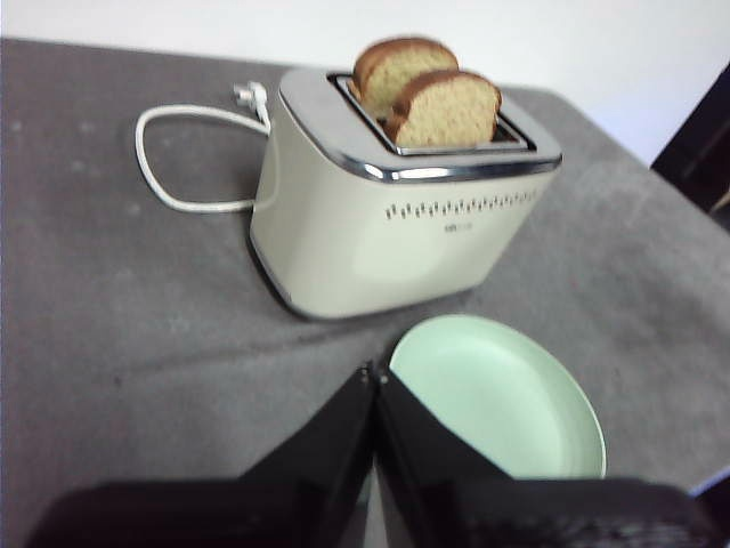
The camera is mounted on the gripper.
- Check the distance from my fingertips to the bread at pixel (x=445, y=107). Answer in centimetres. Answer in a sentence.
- I estimate 31.8 cm.
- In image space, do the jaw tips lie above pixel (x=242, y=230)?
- No.
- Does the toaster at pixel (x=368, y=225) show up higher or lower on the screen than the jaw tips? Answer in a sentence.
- The toaster at pixel (x=368, y=225) is higher in the photo.
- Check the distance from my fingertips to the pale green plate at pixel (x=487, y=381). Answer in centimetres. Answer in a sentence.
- I estimate 37.4 cm.
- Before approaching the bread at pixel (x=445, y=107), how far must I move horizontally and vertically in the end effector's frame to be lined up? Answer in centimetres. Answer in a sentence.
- The in-plane displacement from the gripper axis to the bread at pixel (x=445, y=107) amounts to 5.6 cm to the right and 5.2 cm up.
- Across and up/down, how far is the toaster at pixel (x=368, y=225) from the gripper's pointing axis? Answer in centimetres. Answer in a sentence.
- The alignment correction needed for the toaster at pixel (x=368, y=225) in the end effector's frame is 0.3 cm to the left and 2.9 cm down.
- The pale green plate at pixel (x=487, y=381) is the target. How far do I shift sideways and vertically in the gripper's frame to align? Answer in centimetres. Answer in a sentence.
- The gripper should go 10.7 cm to the right and 19.1 cm down.
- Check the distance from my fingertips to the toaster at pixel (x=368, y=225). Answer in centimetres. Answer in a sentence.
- I estimate 26.0 cm.
